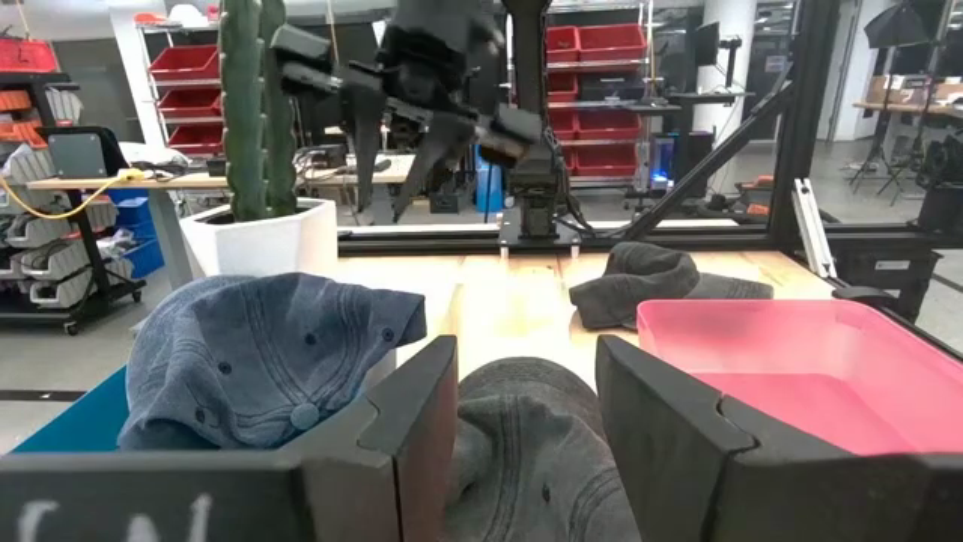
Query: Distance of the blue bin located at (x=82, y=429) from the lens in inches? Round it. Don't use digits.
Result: twelve inches
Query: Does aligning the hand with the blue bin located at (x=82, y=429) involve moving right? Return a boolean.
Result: false
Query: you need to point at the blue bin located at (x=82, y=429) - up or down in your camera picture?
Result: down
